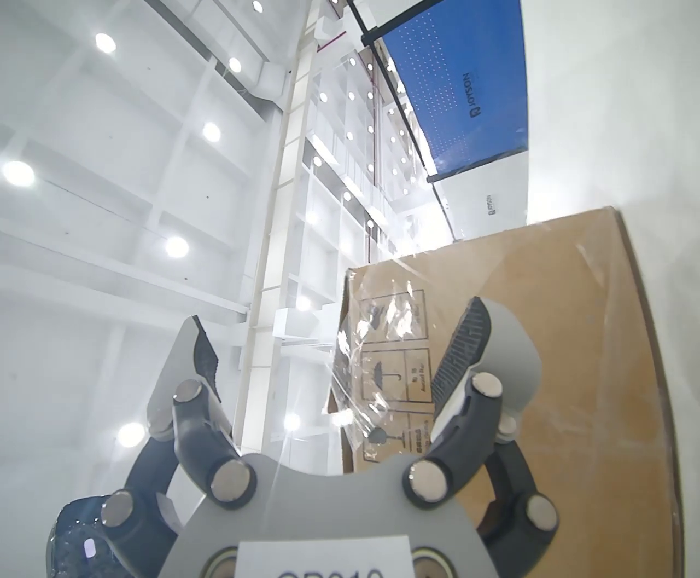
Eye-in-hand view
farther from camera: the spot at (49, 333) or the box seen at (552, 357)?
The spot at (49, 333)

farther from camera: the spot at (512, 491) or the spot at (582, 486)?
The spot at (582, 486)

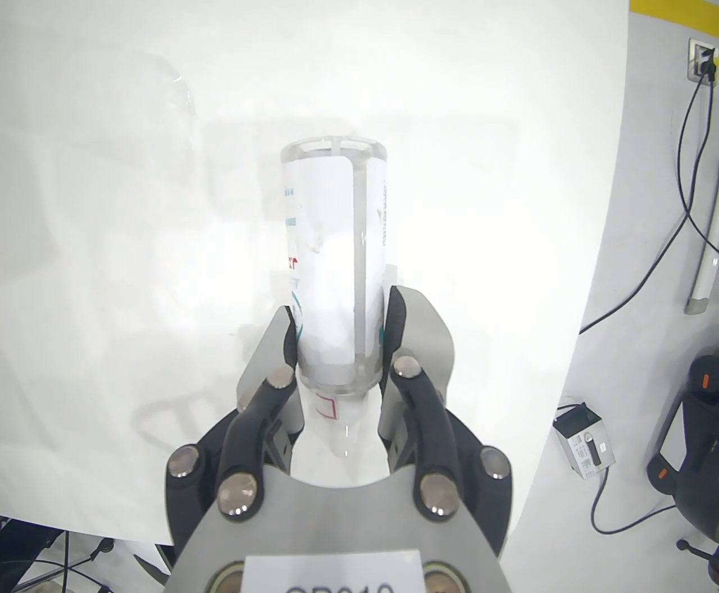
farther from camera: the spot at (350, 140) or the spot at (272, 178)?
The spot at (272, 178)

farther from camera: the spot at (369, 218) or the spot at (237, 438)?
The spot at (369, 218)

